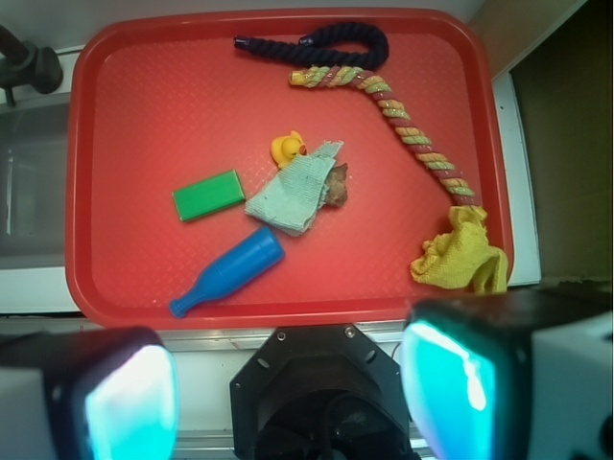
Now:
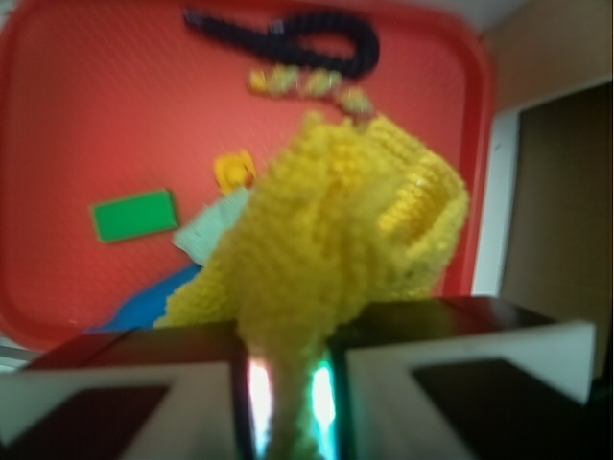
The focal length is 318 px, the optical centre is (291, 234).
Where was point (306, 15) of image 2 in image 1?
[327, 27]
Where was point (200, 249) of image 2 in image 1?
[270, 209]
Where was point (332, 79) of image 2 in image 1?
[355, 68]
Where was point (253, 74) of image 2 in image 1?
[293, 73]
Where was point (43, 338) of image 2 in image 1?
[128, 319]
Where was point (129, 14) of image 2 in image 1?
[189, 45]
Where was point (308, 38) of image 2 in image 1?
[330, 44]
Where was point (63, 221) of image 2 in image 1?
[145, 211]
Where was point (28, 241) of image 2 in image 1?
[113, 232]
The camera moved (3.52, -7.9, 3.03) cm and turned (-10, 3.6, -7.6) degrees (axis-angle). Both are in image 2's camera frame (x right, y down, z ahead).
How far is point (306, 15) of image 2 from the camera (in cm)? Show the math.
Match in image 1: (327, 27)
Lens distortion: too large to triangulate
Estimated depth ~ 23.2 cm
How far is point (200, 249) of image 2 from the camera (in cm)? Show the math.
Match in image 1: (270, 209)
Lens distortion: small
With the camera's turn undone = (270, 209) rotated by (10, -3.6, 7.6) degrees = (256, 148)
Shift in y = 148 - 249 = -101 px
Pixels from centre = 148 - 234 = -86 px
Depth = (focal length * move down - pixels from centre * move ahead) / shift = (318 * (-7.9) - (-86) * 3.03) / (-101) = (-2512.2 - (-260.58)) / (-101) = -2251.62 / (-101) = 22.3 cm
